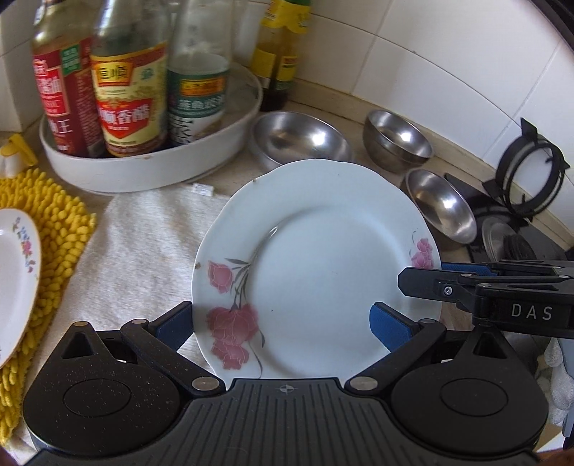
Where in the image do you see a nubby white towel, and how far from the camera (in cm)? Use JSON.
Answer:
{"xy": [151, 251], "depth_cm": 20.6}

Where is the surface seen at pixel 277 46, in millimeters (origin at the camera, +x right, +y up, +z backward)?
(-14, 263, -291)

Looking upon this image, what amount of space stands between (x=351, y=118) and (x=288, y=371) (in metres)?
0.432

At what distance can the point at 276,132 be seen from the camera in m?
0.291

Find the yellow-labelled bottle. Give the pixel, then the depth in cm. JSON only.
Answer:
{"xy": [129, 82], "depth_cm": 14.7}

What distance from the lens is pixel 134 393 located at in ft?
0.164

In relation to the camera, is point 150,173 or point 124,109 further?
point 150,173

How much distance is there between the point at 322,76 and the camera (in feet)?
1.289

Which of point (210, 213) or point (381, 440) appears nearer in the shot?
point (381, 440)

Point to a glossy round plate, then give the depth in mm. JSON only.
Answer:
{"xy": [323, 258], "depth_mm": 163}

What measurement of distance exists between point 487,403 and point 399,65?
1.555 feet

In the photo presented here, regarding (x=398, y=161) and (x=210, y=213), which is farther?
(x=398, y=161)

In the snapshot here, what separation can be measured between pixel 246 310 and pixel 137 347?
78 mm

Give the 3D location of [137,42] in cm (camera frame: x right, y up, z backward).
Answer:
(-10.7, 14.3, -12.9)

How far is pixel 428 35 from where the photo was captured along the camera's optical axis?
28.7 centimetres

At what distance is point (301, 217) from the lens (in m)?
0.161

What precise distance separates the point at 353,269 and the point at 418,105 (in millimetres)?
406

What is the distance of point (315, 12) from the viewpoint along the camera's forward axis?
11.78 inches

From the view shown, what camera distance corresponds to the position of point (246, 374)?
0.442ft

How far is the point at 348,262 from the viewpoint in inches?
6.53
